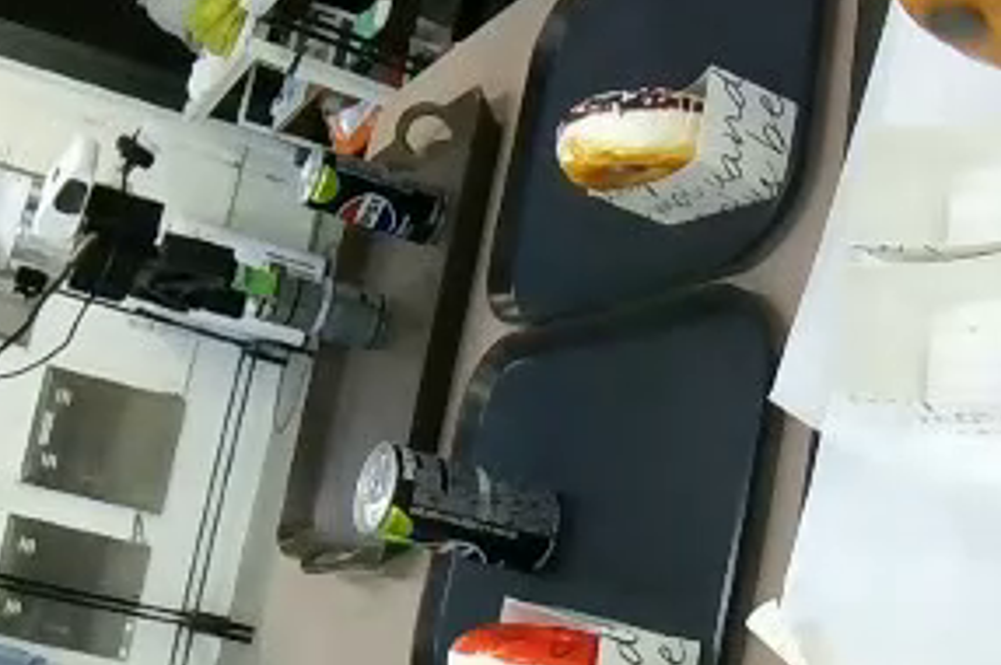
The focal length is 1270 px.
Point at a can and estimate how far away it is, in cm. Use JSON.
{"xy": [435, 502], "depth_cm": 69.1}
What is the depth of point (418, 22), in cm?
368.2
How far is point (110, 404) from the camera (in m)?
4.30
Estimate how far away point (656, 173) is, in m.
0.61
